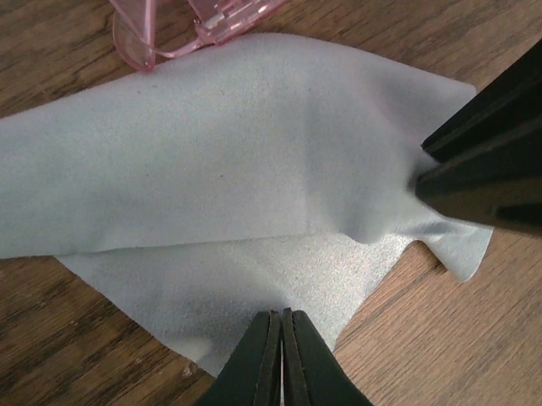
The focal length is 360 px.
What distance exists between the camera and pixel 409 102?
0.327 feet

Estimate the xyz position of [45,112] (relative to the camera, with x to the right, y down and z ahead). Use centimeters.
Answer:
(-5.0, -2.0, 7.9)

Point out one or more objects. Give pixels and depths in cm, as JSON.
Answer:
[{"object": "light blue cloth", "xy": [230, 164], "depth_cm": 8.9}]

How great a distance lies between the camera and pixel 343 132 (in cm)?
9.3

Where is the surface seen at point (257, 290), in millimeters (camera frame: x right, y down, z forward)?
(-3, 24, 96)

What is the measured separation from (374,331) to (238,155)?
0.067m

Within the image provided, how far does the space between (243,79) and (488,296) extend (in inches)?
4.20

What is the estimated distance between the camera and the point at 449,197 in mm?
74

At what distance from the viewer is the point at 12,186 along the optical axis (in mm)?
78

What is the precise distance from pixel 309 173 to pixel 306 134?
0.010 m

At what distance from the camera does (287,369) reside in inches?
2.63

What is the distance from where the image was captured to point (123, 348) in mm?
88

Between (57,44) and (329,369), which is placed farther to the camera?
(57,44)

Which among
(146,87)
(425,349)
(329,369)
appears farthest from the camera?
(425,349)

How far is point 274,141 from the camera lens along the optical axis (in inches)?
3.59

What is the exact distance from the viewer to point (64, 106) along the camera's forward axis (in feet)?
0.263

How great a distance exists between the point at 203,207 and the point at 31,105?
0.046 m

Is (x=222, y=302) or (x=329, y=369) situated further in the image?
(x=222, y=302)
